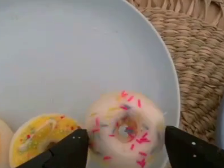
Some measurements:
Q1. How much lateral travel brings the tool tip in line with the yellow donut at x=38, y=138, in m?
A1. left 0.053 m

